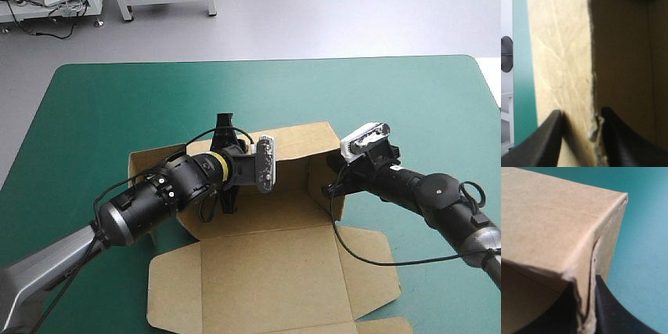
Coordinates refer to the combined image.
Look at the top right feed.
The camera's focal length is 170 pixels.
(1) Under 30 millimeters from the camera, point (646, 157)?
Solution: no
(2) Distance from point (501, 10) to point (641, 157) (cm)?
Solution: Around 302.3 centimeters.
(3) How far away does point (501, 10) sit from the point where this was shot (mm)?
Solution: Looks like 2555 millimeters.
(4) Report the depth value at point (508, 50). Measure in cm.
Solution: About 252.5 centimeters from the camera.
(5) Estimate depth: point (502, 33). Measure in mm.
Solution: Maybe 2562 millimeters.
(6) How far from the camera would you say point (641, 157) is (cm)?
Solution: Depth: 6.4 centimeters.
